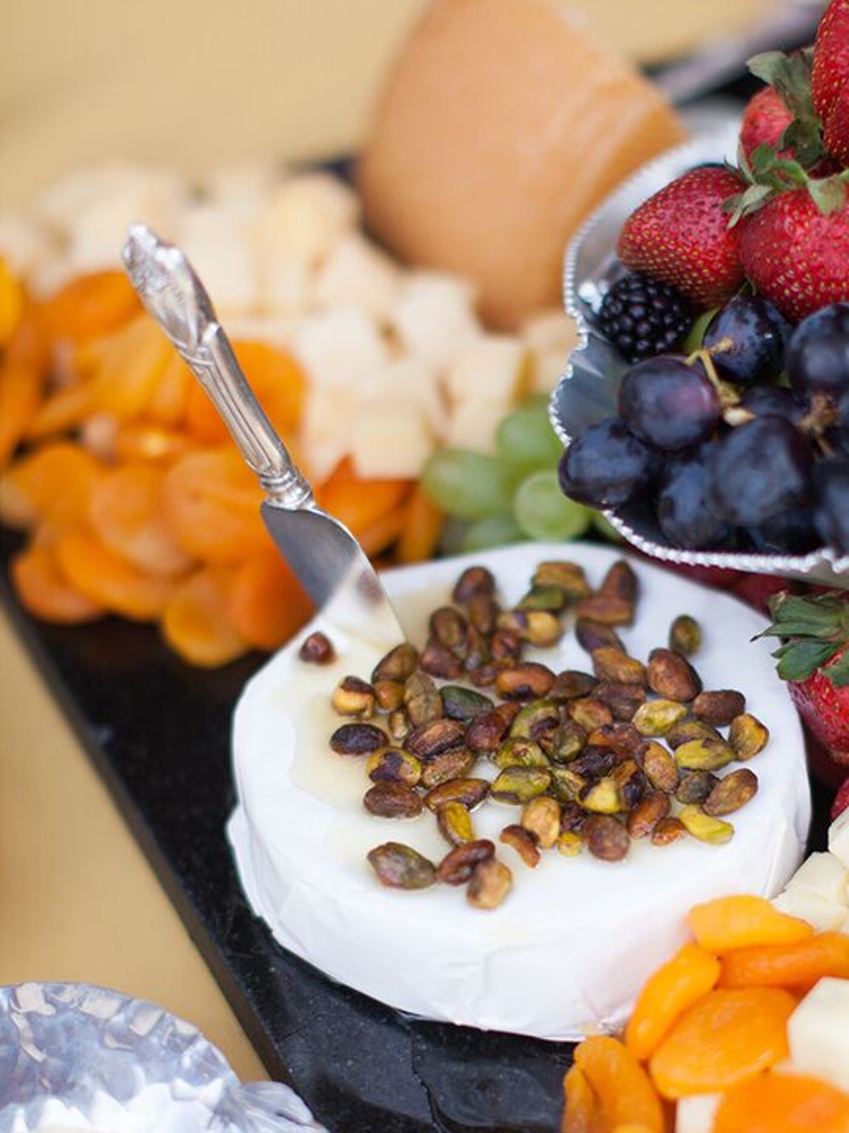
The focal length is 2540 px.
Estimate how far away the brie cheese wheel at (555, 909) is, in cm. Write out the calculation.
Edge pixels: (230, 814), (812, 814)
Physical size across the line of sight ≈ 12.9 cm
Apparent size = 812 - 230 = 582 px
Distance = focal length * physical size / apparent size = 2540 * 12.9 / 582 = 56.3 cm
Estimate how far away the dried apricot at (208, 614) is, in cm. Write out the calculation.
Edge pixels: (185, 579), (218, 667)
Physical size across the line of sight ≈ 2.5 cm
Apparent size = sqrt((218 - 185)^2 + (667 - 579)^2) = 94 px
Distance = focal length * physical size / apparent size = 2540 * 2.5 / 94 = 67.6 cm
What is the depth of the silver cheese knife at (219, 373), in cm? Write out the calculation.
Edge pixels: (138, 224), (377, 660)
Physical size across the line of sight ≈ 11.3 cm
Apparent size = sqrt((377 - 138)^2 + (660 - 224)^2) = 497 px
Distance = focal length * physical size / apparent size = 2540 * 11.3 / 497 = 57.8 cm
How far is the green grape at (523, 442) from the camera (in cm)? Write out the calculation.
Edge pixels: (528, 401), (552, 470)
Physical size across the line of sight ≈ 1.9 cm
Apparent size = sqrt((552 - 528)^2 + (470 - 401)^2) = 73 px
Distance = focal length * physical size / apparent size = 2540 * 1.9 / 73 = 66.1 cm
